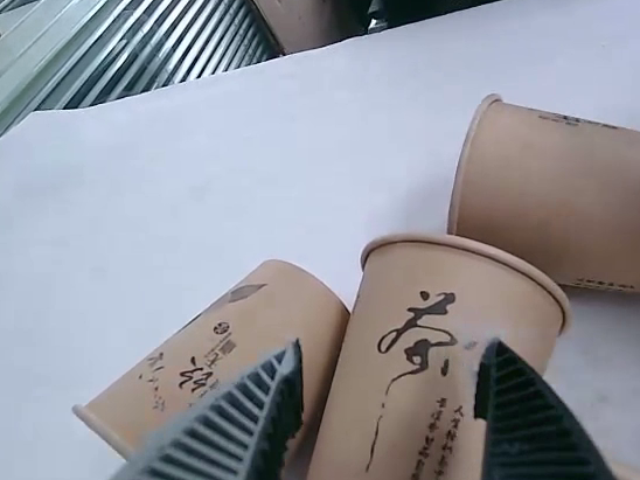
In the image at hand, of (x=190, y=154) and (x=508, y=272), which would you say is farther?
(x=190, y=154)

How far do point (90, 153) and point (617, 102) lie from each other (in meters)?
0.435

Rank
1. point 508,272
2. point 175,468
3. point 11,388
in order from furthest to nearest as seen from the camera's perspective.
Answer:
point 11,388 → point 508,272 → point 175,468

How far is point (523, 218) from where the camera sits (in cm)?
19.0

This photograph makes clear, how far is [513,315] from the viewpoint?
156 millimetres

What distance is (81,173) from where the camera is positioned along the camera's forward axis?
482 millimetres

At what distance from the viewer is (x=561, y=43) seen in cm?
36.4

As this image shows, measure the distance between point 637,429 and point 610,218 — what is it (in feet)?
0.244

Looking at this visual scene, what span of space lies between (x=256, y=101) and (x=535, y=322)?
356 mm

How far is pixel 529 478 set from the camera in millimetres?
85

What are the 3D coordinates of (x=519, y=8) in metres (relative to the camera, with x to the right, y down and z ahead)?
(0.158, -0.183, 0.421)

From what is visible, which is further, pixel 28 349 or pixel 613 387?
pixel 28 349

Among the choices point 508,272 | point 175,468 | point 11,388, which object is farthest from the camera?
point 11,388

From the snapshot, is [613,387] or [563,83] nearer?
[613,387]

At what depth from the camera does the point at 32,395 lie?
0.315 m

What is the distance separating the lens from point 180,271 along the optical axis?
33.9 cm

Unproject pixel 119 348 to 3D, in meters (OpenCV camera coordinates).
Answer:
(-0.119, 0.065, 0.315)

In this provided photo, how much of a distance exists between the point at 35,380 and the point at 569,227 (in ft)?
1.014

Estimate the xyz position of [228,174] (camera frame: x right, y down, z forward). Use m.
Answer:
(-0.068, -0.049, 0.397)

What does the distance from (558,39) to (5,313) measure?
1.431 feet

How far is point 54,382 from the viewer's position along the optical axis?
12.47 inches

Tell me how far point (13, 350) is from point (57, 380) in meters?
0.058

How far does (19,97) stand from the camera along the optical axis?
682mm
